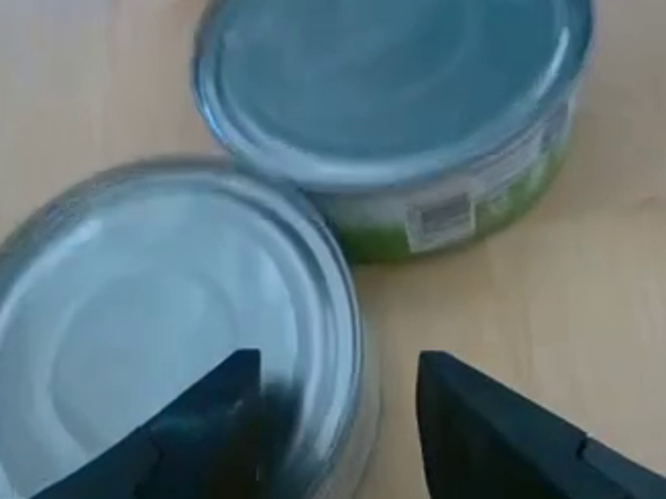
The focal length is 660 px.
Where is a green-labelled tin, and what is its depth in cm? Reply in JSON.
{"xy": [394, 45], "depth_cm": 13.6}
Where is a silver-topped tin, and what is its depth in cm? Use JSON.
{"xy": [174, 267], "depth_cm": 12.7}
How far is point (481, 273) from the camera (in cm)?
14.2
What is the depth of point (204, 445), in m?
0.071
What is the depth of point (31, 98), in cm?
21.0
